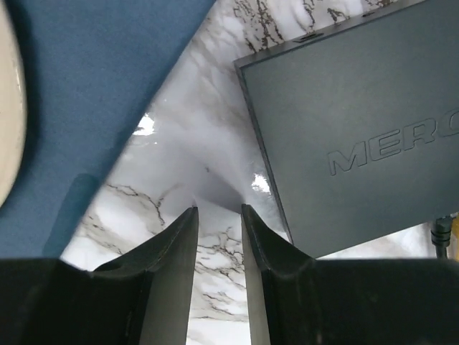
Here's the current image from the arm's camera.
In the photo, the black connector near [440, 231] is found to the right of the gripper.
